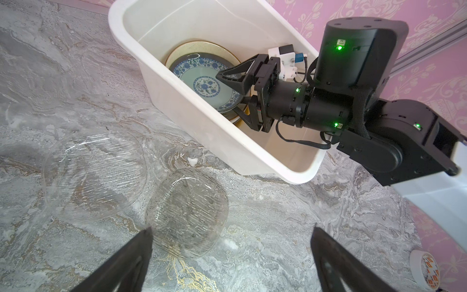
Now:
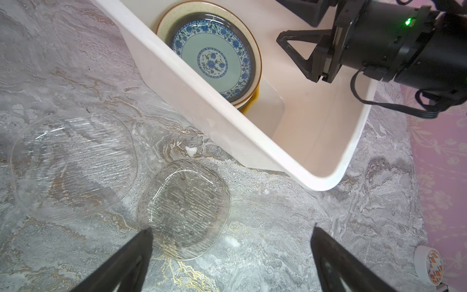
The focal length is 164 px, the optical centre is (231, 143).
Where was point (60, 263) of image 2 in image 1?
[76, 262]
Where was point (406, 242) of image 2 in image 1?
[399, 247]
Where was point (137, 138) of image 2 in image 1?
[146, 151]
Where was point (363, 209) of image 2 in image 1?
[354, 214]
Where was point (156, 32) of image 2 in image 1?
[165, 64]
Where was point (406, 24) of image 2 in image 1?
moved
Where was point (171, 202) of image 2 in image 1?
[175, 206]
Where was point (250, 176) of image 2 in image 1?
[245, 183]
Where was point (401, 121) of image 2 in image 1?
hidden
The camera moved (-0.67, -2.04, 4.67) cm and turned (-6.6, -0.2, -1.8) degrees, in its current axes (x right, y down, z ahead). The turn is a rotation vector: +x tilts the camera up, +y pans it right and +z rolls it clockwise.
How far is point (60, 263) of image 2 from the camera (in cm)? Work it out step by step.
Same point in image 1: (76, 262)
Lens distortion: small, but non-square pixels can throw off triangulation
Estimated depth ≈ 22.9 cm
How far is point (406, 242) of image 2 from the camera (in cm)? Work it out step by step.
Same point in image 1: (399, 247)
Lens distortion: small, but non-square pixels can throw off triangulation
Estimated depth ≈ 47.8 cm
